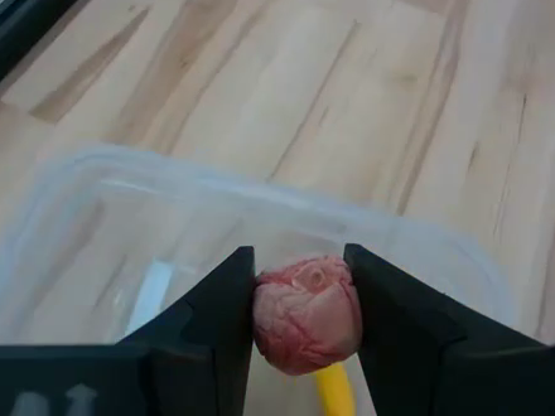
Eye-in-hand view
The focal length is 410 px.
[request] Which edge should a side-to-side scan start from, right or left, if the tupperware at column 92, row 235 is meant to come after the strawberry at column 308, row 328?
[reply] Right.
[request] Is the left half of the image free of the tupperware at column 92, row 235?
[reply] No.
